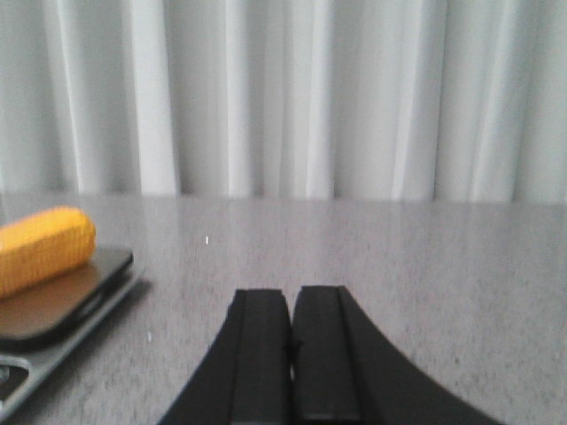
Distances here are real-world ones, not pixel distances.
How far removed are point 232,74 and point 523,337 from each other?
20.70 inches

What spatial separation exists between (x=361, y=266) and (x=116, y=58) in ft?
1.741

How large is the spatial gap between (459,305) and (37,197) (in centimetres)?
63.4

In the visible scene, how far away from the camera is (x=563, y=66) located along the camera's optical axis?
0.659 meters

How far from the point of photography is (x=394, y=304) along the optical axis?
1.274ft

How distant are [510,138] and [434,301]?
0.415 m

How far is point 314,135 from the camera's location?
27.68 inches

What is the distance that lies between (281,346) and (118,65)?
73.8 cm

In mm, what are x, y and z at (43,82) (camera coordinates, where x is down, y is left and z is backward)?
(-203, 402, -747)

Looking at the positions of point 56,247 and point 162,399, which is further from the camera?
point 56,247

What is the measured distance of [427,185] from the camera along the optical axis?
2.361 ft

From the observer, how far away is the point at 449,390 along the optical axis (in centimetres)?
28.5

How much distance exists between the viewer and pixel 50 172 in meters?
0.791

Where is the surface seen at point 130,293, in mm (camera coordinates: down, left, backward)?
(84, 138, -403)

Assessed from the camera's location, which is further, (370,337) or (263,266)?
(263,266)

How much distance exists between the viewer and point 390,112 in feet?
2.284

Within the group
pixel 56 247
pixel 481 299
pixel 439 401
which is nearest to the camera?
pixel 439 401

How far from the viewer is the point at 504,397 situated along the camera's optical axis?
278mm

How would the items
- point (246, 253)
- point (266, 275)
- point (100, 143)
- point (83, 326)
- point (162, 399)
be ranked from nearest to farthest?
point (162, 399) < point (83, 326) < point (266, 275) < point (246, 253) < point (100, 143)

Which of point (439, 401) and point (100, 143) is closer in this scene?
point (439, 401)

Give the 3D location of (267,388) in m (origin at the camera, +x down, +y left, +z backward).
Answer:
(0.030, 0.002, -0.072)

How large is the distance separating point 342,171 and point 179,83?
0.303 m

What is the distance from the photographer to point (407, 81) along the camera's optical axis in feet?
2.193
